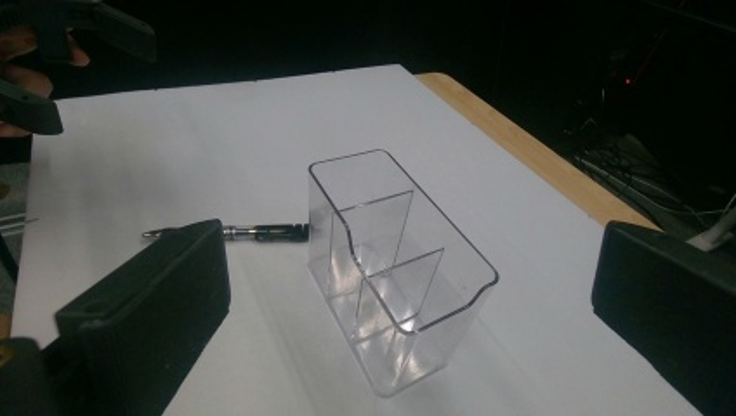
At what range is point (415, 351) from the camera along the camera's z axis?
0.681ft

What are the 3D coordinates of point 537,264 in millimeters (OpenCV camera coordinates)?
(159, 53, 353)

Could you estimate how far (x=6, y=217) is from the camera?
3.772 ft

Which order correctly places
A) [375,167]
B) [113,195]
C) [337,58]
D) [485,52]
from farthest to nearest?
1. [485,52]
2. [337,58]
3. [113,195]
4. [375,167]

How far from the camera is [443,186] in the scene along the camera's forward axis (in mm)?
423

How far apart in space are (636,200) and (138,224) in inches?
74.66

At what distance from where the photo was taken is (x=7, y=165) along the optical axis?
1.254 m

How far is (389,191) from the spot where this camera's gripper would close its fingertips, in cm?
17.0

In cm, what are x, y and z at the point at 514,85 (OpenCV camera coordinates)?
(60.3, -50.4, 154.8)

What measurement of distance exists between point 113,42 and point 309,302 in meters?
0.244

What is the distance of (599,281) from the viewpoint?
8.7cm

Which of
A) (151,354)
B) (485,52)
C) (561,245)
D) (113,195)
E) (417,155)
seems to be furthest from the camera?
(485,52)

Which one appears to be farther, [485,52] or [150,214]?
[485,52]

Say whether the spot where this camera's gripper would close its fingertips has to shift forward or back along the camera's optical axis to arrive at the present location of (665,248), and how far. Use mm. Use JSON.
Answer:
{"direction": "back", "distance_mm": 39}

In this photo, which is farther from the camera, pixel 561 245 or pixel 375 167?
pixel 561 245

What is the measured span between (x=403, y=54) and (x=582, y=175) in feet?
2.847

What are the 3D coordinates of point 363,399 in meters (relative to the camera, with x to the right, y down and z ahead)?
(-0.003, 0.126, 0.246)

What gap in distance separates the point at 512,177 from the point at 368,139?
180 mm

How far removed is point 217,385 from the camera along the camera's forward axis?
0.785 ft

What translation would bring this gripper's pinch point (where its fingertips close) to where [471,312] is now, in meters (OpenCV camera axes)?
(0.049, 0.053, 0.101)

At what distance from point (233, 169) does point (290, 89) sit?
7.74 inches

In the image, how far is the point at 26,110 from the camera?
0.196m

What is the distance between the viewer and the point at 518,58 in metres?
1.484

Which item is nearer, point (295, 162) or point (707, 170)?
point (295, 162)

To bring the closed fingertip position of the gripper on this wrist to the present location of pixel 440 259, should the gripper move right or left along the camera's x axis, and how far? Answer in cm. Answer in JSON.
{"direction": "right", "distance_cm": 3.8}

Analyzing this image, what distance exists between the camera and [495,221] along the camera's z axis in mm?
391
